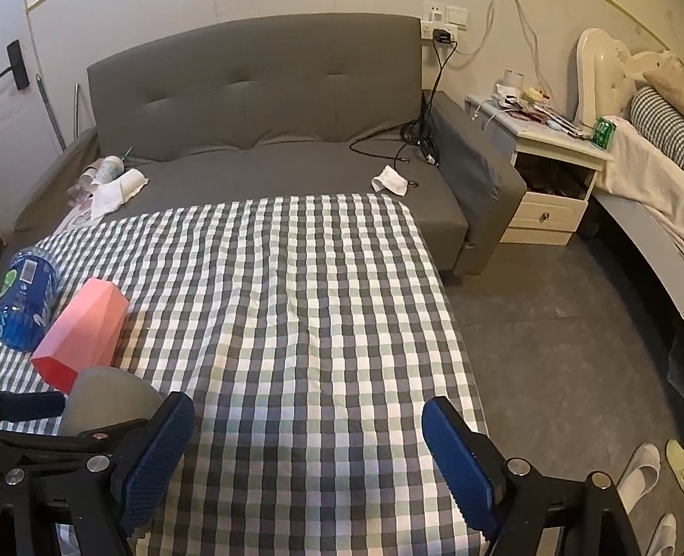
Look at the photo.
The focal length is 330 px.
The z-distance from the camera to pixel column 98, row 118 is 85.3 cm.
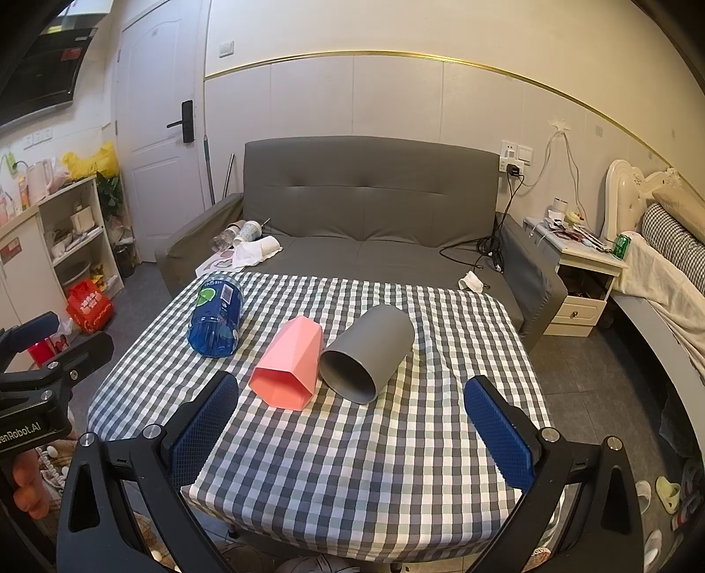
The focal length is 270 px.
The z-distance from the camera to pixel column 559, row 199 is 104.3 cm.
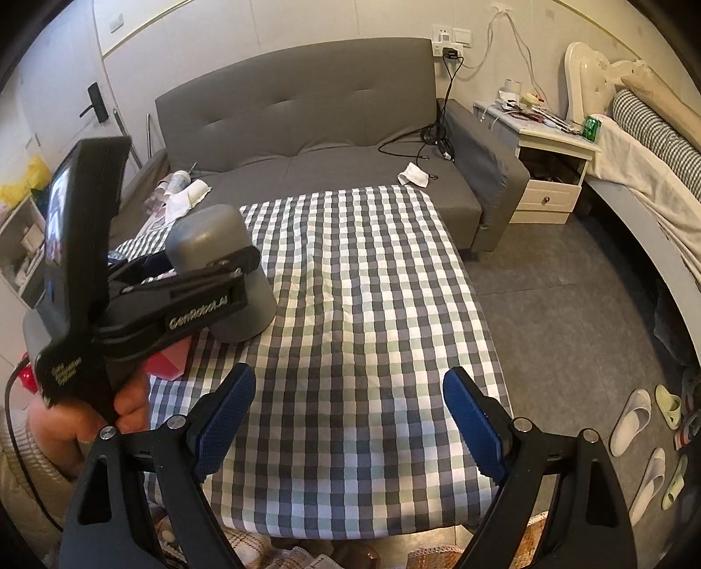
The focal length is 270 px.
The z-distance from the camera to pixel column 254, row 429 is 18.1 cm.
